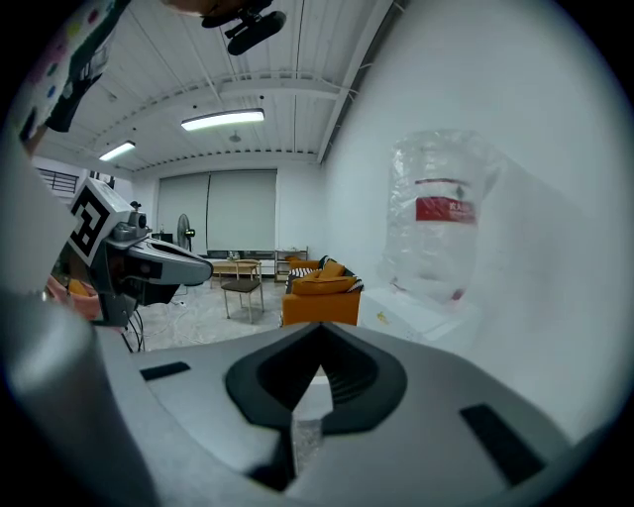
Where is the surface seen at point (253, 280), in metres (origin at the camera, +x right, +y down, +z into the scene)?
(-0.919, 0.426, 1.817)

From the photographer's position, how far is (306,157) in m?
3.183

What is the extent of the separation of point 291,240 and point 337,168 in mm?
1803

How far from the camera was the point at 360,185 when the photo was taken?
53.08 inches

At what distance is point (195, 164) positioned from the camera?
2.688m

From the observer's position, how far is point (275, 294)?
2.453 metres

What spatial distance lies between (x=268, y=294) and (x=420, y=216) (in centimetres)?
258.9

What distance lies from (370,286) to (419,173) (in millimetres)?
966

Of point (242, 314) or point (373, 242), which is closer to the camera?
point (373, 242)

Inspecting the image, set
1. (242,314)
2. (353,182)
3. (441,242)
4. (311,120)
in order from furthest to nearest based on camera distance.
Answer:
(311,120)
(242,314)
(353,182)
(441,242)

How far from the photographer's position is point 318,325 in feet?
0.333

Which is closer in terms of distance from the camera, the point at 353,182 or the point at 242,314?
the point at 353,182

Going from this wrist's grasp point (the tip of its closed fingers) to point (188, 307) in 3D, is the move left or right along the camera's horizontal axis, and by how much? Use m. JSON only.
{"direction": "left", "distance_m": 1.901}

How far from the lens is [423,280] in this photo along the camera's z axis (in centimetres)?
34.3

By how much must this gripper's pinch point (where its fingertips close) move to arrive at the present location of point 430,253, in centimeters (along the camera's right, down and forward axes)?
(26.2, -4.1, 20.6)

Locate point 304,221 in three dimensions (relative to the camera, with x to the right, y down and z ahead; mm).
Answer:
(-420, -597, 3264)

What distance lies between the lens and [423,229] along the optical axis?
31.5 cm

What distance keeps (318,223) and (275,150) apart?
1979 mm

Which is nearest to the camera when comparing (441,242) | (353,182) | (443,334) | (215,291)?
(443,334)

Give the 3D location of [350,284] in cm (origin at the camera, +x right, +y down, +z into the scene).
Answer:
(23.0, 31.6, 125.7)

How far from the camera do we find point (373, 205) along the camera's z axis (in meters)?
1.099

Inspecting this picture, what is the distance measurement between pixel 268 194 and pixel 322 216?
1.377 metres

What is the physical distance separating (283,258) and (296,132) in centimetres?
259.7

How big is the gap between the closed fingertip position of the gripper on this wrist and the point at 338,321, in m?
1.252

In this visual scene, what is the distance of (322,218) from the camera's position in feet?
10.702

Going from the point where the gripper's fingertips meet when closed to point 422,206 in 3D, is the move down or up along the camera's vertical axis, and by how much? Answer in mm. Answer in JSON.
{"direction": "up", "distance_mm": 152}

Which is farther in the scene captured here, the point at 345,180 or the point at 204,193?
the point at 204,193
